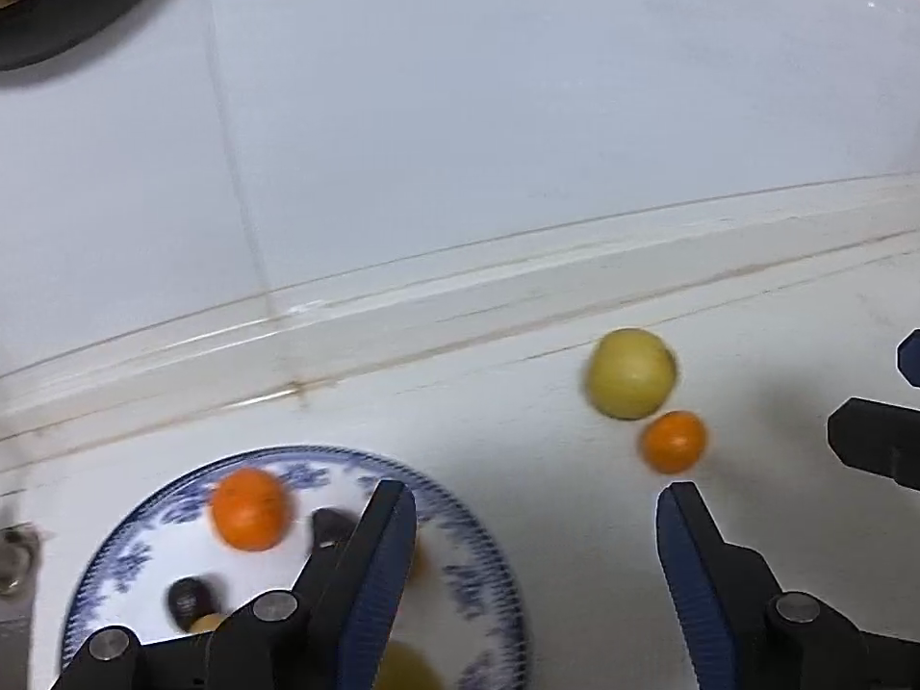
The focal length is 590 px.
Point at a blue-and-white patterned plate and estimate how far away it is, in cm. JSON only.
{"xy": [459, 609], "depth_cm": 22.5}
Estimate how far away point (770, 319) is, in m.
0.400
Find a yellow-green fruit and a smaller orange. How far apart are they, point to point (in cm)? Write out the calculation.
Yellow-green fruit: pixel (630, 374), depth ~ 29.9 cm
Smaller orange: pixel (674, 440), depth ~ 28.0 cm
Gap in the image plane ~ 3.6 cm
Depth gap = 29.9 - 28.0 = 1.9 cm
Distance = sqrt(gap in the image plane**2 + depth gap**2) = sqrt(3.6**2 + 1.9**2) = 4.1 cm
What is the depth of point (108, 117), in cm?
22.1
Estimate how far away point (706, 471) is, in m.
0.294
